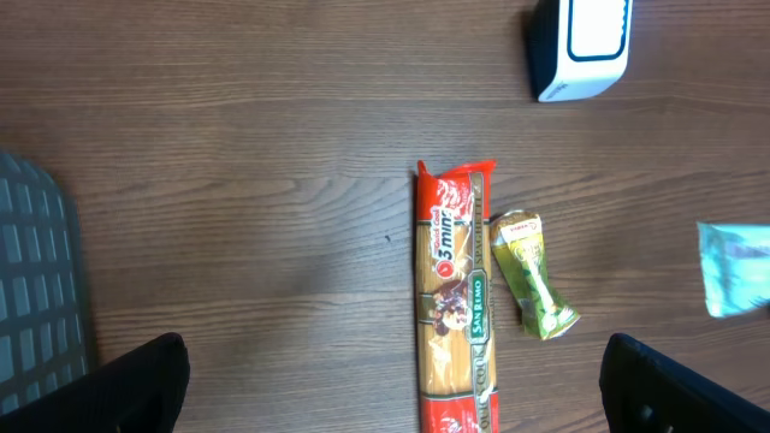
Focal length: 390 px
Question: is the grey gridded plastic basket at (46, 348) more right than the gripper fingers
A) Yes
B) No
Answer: B

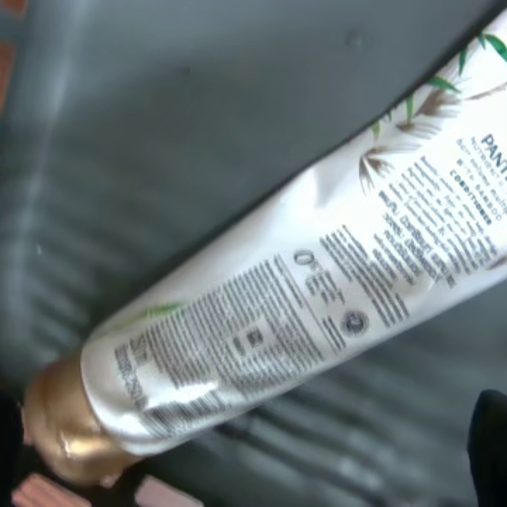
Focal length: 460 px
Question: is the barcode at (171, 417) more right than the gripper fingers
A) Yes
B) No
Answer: B

